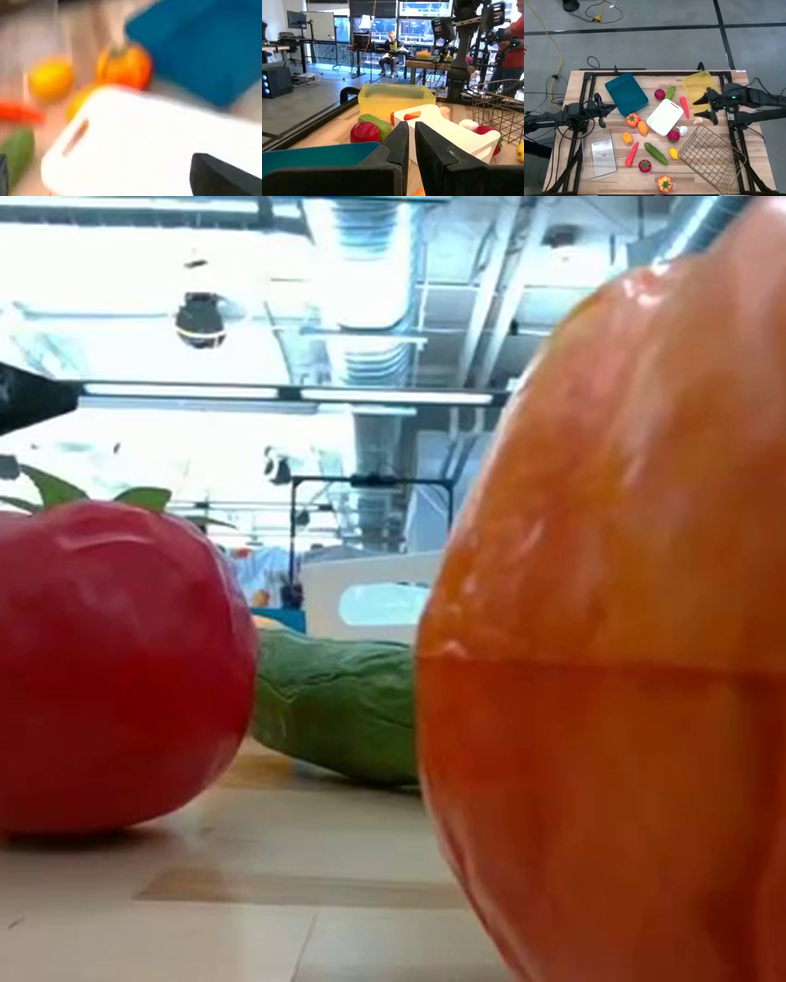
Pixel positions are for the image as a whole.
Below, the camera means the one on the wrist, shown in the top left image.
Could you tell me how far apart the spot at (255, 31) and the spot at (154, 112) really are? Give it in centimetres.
27.0
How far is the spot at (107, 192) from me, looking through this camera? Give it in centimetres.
36.4
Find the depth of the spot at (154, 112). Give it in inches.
14.7
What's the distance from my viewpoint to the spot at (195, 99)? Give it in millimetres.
477
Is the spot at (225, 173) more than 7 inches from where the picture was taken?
no
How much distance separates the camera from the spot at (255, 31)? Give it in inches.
22.0
